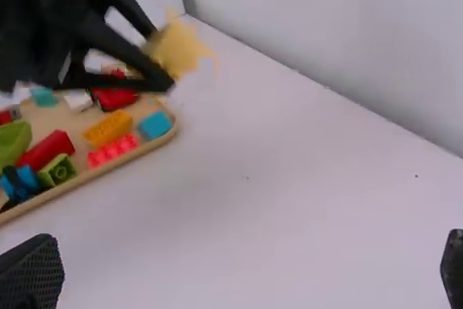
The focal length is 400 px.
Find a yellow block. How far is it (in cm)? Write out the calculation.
Position in the image: (115, 126)
Endpoints: (89, 143), (131, 115)
Size in pixels = √((131 − 89)² + (143 − 115)²) = 50 px
Real size ≈ 6.2 cm
Depth = focal length × real size / size in pixels = 400 × 6.2 / 50 = 49.6 cm
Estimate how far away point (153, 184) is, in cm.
44.6
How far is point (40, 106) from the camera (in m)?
0.635
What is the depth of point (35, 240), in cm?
8.7
